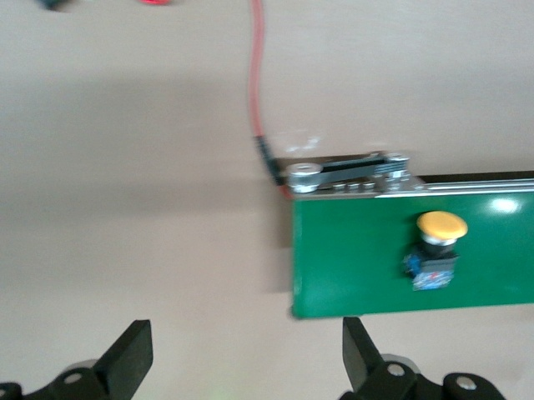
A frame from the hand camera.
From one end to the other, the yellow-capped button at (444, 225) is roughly 0.048 meters.
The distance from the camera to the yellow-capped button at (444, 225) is 0.310 meters.
